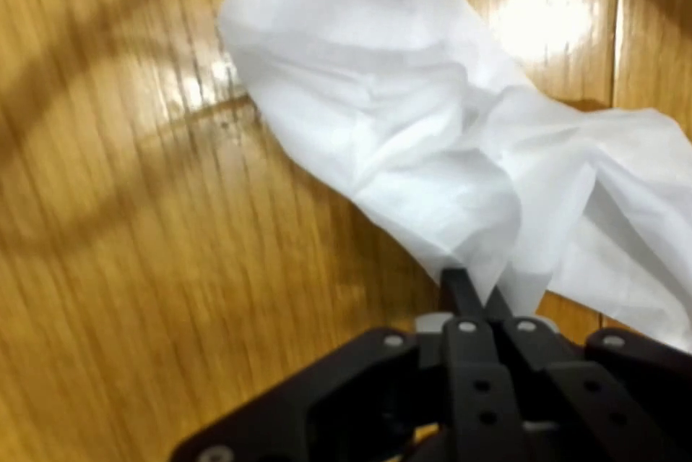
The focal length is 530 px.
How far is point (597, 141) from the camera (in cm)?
15.5
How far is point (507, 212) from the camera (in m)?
0.160
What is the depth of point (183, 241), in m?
0.178
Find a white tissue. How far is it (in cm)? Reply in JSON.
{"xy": [422, 130], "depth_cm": 15.5}
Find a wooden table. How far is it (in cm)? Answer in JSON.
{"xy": [118, 347], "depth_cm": 19.2}
